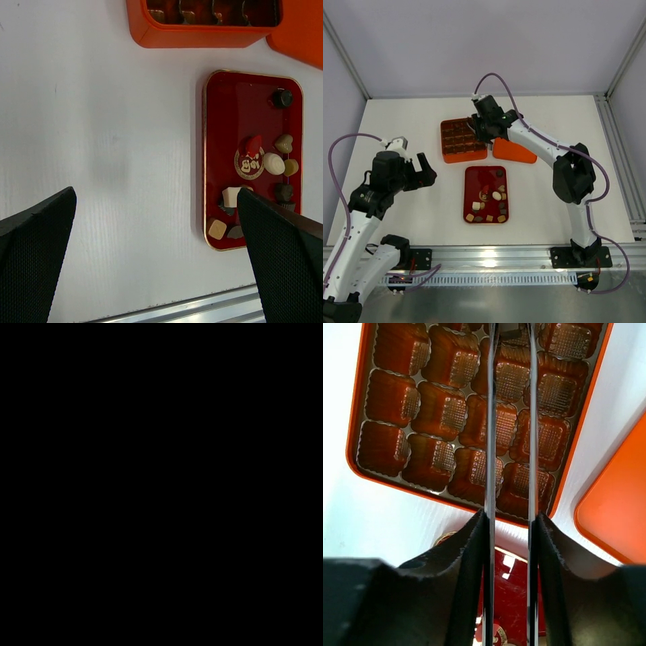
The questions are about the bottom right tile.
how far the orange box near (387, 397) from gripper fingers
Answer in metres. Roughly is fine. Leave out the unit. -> 0.17
